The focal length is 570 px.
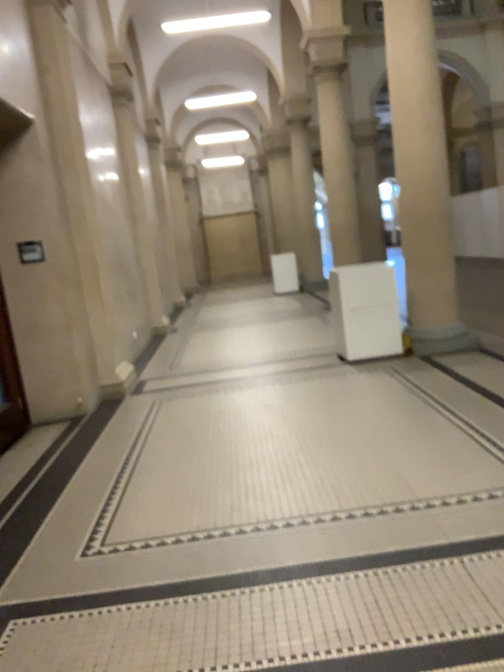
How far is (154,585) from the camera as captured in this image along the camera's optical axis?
2482 mm

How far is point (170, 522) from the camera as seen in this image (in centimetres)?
304

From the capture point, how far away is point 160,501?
131 inches

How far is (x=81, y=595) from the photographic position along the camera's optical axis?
8.11ft

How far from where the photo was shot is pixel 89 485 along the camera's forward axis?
145 inches

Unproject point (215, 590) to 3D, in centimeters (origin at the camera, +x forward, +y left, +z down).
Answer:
(238, 16, 108)

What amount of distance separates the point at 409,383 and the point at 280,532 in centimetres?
260

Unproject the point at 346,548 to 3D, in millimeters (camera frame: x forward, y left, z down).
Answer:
(2553, -419, 963)

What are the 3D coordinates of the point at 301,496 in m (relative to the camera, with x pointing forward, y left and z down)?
(3.13, -0.27, 0.89)

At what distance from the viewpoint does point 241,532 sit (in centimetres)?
283

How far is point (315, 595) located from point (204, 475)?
4.81ft

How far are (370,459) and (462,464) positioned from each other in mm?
536

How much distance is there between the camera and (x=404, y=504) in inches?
113

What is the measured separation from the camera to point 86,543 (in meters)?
2.93

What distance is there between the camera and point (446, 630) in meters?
1.99

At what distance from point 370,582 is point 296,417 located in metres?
2.22
